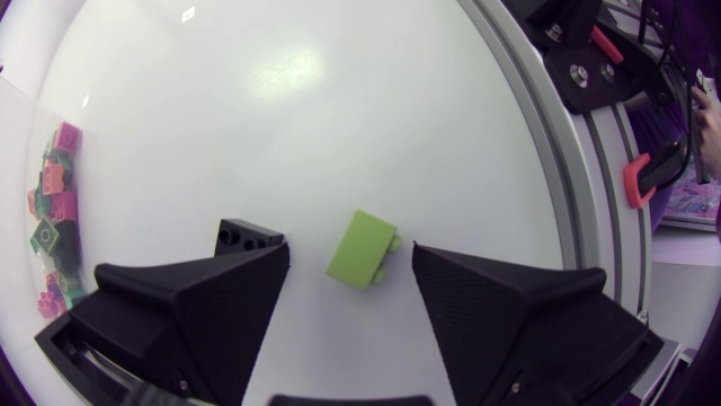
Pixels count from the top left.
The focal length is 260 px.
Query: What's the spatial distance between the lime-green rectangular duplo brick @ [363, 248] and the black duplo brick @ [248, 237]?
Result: 5.9 centimeters
